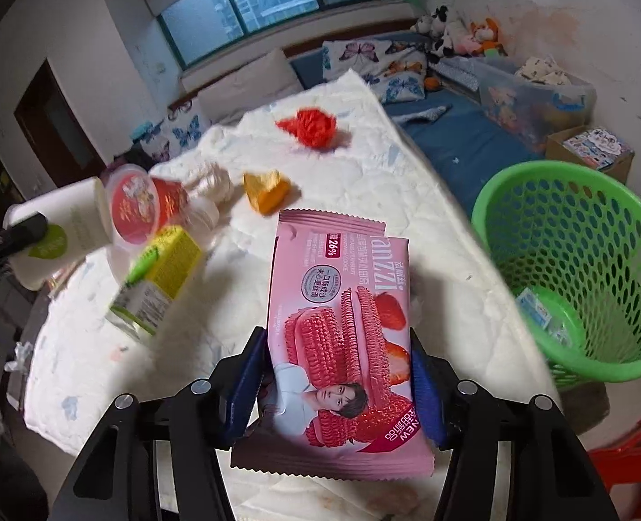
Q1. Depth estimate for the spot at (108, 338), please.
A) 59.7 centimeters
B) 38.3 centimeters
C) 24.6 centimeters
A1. C

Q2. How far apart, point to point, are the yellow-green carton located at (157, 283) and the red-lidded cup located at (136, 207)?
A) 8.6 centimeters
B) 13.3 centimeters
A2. B

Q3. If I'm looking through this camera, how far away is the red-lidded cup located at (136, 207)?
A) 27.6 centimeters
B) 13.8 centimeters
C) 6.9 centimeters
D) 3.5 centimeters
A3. A

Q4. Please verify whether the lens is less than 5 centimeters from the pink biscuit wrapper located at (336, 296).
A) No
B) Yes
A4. A

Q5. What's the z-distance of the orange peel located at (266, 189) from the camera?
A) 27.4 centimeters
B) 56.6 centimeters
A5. A

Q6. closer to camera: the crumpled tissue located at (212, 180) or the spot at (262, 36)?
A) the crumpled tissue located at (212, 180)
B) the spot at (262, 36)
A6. A

